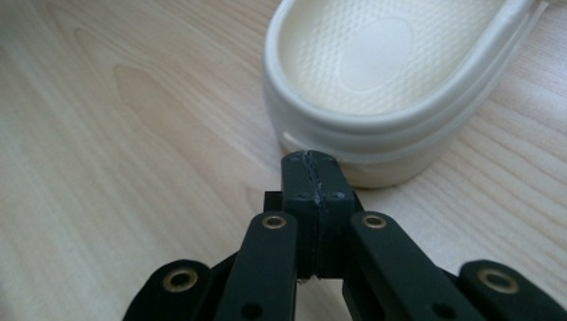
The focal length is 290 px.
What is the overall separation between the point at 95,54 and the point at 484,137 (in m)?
0.24

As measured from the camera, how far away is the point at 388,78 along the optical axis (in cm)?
12.1

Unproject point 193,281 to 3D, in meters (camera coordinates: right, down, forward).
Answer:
(-0.017, 0.023, 0.055)

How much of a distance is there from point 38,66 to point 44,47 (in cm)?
1.7

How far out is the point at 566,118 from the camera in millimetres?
129

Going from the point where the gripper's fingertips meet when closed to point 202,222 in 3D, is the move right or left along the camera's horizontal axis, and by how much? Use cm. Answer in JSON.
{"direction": "left", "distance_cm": 4.6}

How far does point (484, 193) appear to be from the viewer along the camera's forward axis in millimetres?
121

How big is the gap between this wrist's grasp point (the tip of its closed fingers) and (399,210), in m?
0.04

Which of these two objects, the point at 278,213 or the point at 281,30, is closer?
the point at 278,213

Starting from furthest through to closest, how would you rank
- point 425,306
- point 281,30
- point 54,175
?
point 54,175 → point 281,30 → point 425,306

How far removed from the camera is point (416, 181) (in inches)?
5.02

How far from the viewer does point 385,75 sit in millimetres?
119

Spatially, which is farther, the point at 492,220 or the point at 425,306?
the point at 492,220

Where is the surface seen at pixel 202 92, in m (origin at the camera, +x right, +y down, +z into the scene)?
(-0.046, -0.039, 0.167)

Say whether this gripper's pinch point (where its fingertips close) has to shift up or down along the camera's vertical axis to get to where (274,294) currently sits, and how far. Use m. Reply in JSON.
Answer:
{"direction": "down", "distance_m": 0.017}

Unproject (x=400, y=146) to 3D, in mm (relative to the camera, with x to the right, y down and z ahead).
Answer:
(45, -5, 110)

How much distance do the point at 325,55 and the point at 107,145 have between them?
0.13 m

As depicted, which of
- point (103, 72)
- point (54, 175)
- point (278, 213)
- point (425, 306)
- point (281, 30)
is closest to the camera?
point (425, 306)

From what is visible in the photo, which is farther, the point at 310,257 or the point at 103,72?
the point at 103,72

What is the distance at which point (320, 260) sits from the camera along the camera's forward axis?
77mm

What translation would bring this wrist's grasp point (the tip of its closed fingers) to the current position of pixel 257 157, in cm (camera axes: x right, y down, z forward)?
(-2.1, -0.8, 3.2)

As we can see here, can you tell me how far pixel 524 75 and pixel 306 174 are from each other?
13.1 centimetres

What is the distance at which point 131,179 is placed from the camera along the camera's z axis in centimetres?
15.0

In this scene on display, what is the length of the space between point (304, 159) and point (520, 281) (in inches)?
2.40

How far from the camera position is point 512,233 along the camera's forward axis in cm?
11.3

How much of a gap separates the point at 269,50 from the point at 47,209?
0.14 metres

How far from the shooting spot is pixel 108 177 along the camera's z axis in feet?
0.50
